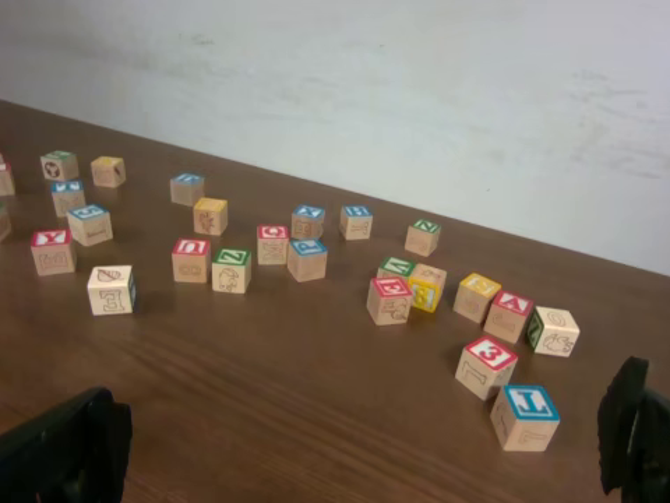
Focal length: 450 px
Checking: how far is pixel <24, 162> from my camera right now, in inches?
25.3
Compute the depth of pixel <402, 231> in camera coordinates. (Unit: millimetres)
572
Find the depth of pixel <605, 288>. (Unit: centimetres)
49.9
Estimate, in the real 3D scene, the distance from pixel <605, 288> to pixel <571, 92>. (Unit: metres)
0.224
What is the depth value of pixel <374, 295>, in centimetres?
40.0
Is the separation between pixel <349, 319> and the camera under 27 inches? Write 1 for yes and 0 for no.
1
